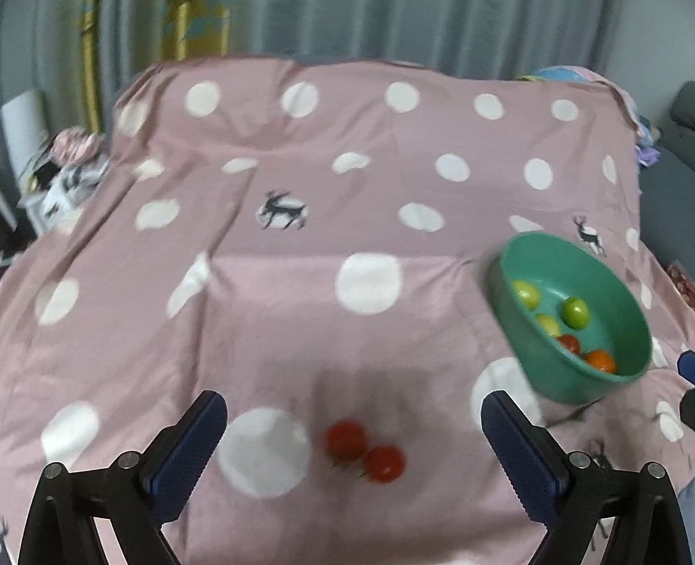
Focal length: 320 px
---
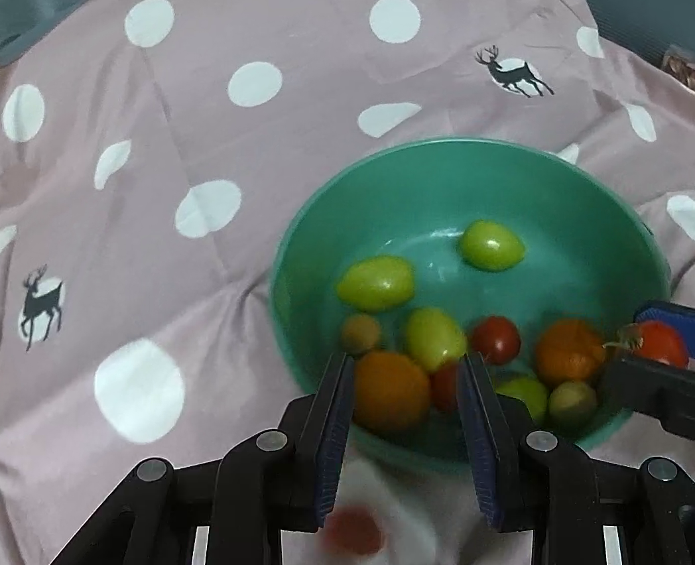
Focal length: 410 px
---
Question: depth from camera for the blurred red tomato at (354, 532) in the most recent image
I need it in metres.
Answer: 0.176 m

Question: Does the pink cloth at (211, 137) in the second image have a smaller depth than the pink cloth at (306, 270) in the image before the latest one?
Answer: nope

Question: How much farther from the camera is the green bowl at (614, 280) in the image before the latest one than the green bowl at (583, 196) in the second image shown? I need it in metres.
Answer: 0.069 m

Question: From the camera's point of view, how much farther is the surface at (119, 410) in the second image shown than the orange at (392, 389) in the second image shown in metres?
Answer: 0.042 m

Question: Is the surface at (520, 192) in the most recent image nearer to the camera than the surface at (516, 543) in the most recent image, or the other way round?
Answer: the surface at (516, 543) in the most recent image

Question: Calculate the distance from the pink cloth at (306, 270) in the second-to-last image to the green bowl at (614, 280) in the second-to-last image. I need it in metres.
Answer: 0.371 m

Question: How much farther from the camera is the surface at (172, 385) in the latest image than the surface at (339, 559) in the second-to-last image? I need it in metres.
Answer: 0.109 m

